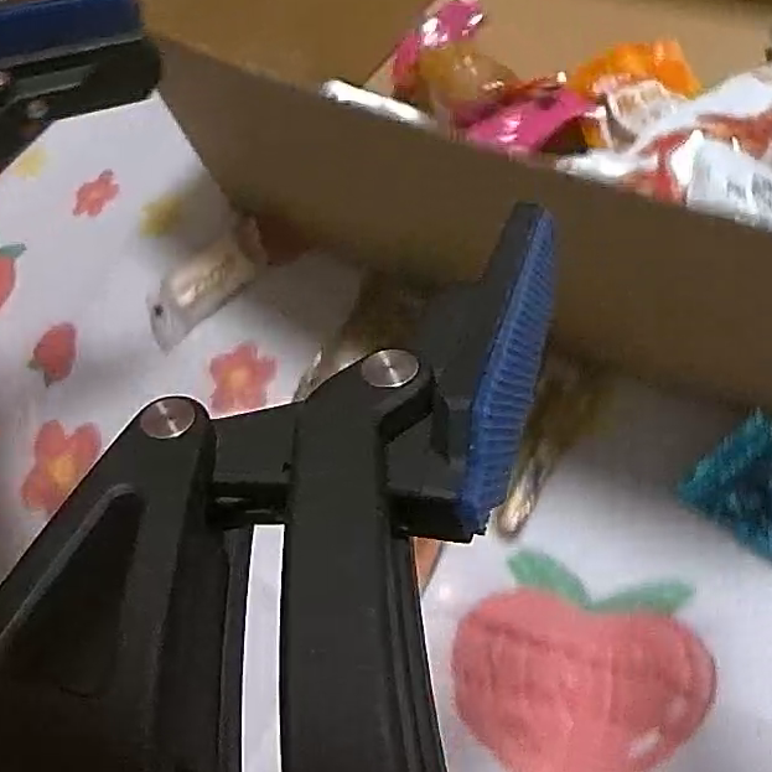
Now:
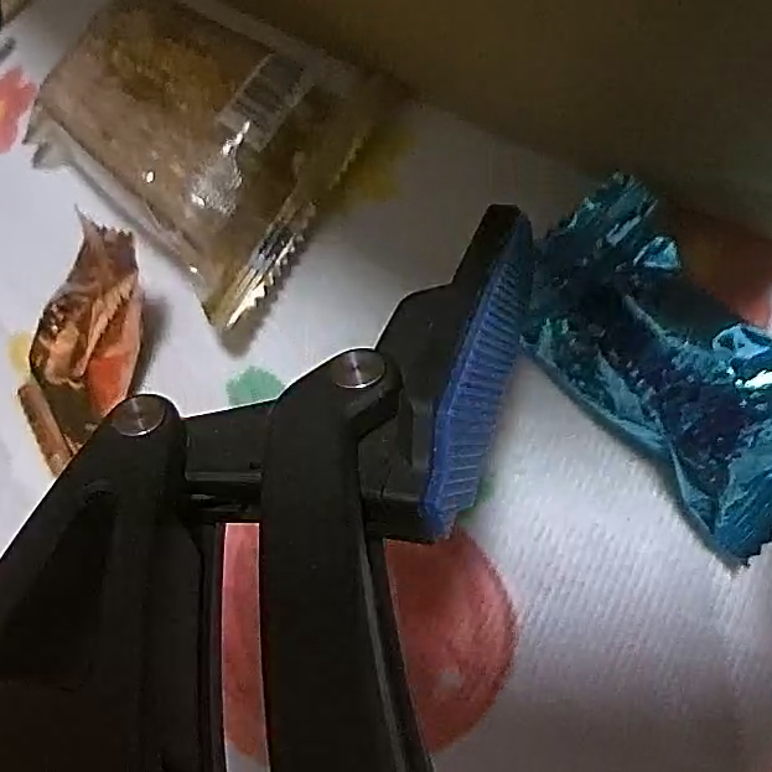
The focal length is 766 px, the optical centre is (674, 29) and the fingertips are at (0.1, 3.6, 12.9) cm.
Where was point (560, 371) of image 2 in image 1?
[733, 527]
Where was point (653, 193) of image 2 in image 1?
out of view
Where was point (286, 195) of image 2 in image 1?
[540, 442]
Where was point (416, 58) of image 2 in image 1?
[604, 343]
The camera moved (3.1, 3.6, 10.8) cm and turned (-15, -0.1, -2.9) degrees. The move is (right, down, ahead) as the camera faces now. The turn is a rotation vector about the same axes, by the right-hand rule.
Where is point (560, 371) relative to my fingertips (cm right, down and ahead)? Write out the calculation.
Match in image 1: (733, 527)
Lens distortion: too large to triangulate
Depth by eye ≈ 12.0 cm
Right of the camera ≈ -1.9 cm
Down from the camera ≈ 5.8 cm
Offset = (right, down, depth) − fingertips = (-1.9, 5.8, 12.0) − (0.1, 3.6, 12.9) = (-2.0, 2.2, -0.9) cm
Between the fingers? no
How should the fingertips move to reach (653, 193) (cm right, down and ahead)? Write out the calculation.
Match in image 1: out of view, so can't triangulate
Depth by eye ≈ 13.9 cm
Right of the camera = (x − centre x) × depth / focal length = (653 − 674) × 13.9 / 766 = -0.4 cm
Down from the camera = (y − centre y) × depth / focal length = (193 − 29) × 13.9 / 766 = 3.0 cm
Offset = (right, down, depth) − fingertips = (-0.4, 3.0, 13.9) − (0.1, 3.6, 12.9) = (-0.5, -0.6, 1.0) cm
Between the fingers? maybe
